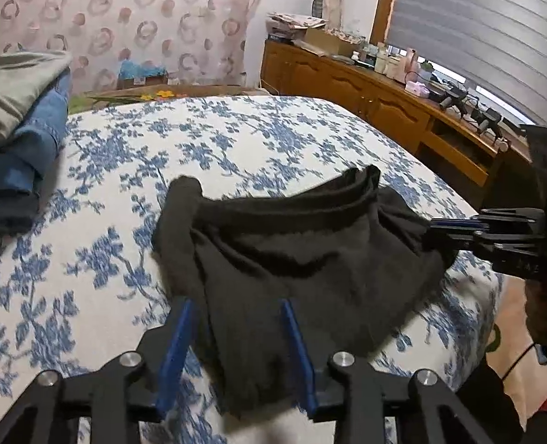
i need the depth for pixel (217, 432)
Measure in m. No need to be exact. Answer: 0.11
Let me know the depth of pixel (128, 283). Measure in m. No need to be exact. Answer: 0.16
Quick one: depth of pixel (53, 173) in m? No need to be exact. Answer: 0.22
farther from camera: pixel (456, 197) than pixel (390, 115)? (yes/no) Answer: No
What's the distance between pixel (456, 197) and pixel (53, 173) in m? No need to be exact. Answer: 0.53
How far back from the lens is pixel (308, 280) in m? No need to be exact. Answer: 0.18
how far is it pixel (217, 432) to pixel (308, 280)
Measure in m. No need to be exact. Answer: 0.11
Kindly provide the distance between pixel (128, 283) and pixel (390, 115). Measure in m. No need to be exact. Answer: 1.51
